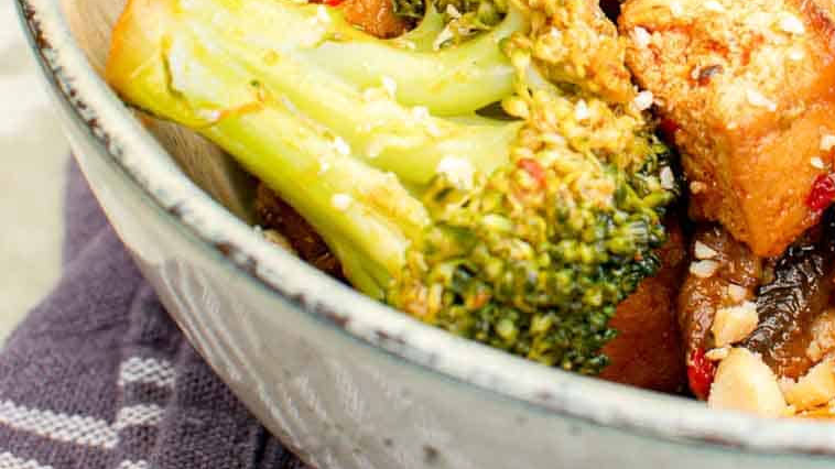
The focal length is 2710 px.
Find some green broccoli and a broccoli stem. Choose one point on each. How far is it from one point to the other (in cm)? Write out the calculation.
Green broccoli: at (431, 135), depth: about 26.4 cm
Broccoli stem: at (310, 74), depth: about 26.6 cm
Difference across the image: about 1.4 cm
Depth difference = 26.6 - 26.4 = 0.2 cm
Total distance = sqrt(difference across the image^2 + depth difference^2) = sqrt(1.4^2 + 0.2^2) = 1.4 cm
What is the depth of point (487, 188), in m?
0.257
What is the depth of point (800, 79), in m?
0.262
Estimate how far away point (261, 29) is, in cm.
26.7
